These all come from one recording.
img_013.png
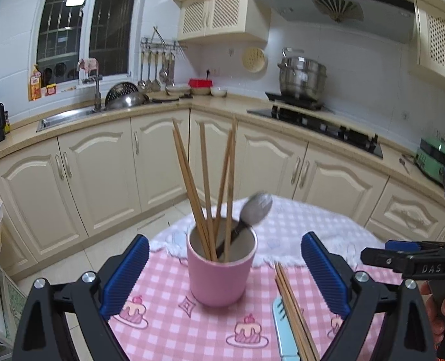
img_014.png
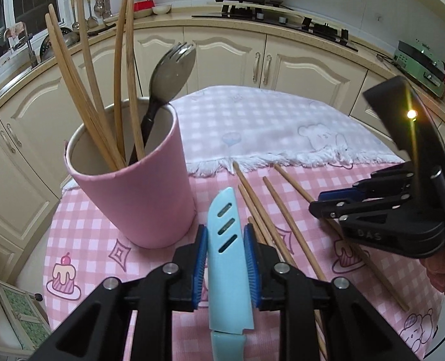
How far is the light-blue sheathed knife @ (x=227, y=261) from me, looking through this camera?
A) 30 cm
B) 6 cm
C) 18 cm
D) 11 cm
D) 11 cm
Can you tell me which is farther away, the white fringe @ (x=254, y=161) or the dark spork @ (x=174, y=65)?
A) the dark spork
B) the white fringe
B) the white fringe
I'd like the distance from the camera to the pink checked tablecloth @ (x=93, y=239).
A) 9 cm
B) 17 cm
B) 17 cm
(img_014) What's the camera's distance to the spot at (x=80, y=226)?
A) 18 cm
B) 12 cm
A) 18 cm
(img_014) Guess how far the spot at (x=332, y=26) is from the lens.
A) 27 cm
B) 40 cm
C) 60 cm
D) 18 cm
C) 60 cm
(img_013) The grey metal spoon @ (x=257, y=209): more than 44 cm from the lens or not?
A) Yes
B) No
B) No
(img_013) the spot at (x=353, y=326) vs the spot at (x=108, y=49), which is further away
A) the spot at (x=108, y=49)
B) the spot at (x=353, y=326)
A) the spot at (x=108, y=49)
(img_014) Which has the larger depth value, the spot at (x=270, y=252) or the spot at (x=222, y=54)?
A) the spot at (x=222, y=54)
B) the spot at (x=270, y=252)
A) the spot at (x=222, y=54)
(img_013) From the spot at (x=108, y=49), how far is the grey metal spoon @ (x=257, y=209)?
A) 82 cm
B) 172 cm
B) 172 cm
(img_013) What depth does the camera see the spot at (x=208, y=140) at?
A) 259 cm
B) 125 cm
B) 125 cm
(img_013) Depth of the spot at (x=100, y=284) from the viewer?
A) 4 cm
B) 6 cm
B) 6 cm
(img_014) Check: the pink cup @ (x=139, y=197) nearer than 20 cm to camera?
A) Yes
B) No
A) Yes
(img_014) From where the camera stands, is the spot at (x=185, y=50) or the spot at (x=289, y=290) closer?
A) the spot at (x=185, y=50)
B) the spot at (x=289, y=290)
B) the spot at (x=289, y=290)
